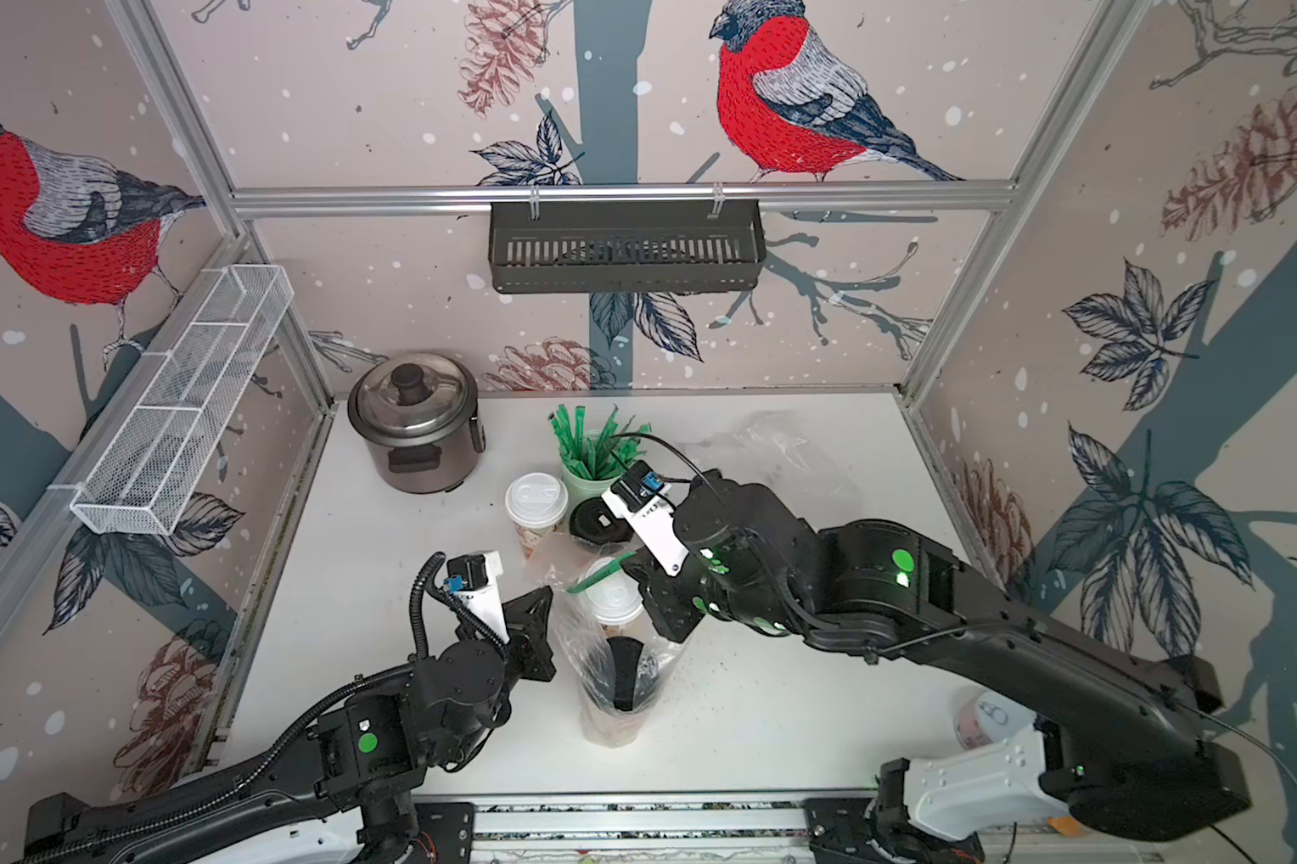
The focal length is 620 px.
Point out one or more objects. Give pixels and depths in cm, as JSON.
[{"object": "black hanging wire basket", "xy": [539, 246], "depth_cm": 96.1}, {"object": "silver rice cooker", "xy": [420, 428], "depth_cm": 94.5}, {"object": "white wire mesh shelf", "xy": [133, 473], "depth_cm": 71.9}]
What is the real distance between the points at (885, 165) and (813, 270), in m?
0.20
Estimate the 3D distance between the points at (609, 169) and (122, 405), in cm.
72.8
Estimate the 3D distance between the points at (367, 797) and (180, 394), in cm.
57.8
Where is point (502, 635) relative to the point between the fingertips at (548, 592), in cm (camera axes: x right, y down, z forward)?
-4.2, 2.2, -8.7
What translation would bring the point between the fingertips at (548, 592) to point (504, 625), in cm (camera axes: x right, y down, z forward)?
-3.8, 0.9, -10.0
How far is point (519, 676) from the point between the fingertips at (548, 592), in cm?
11.5
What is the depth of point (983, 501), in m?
1.05
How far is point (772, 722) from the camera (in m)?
0.83
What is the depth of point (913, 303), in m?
1.12
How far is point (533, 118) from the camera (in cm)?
89.1
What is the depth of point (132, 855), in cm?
45.1
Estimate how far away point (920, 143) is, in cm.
91.6
